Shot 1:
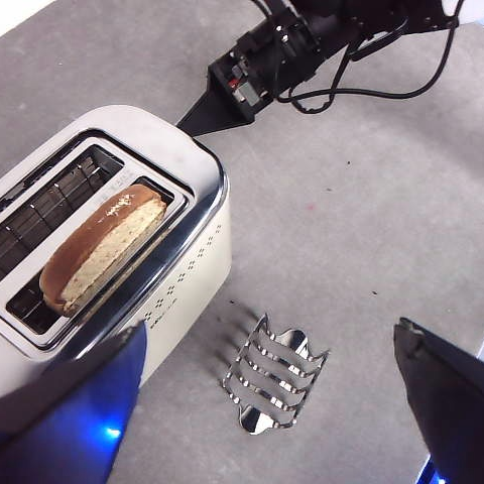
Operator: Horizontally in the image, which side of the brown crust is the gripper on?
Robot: right
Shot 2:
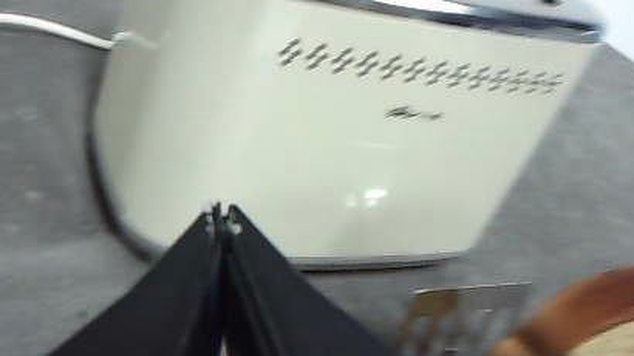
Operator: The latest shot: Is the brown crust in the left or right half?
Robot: right
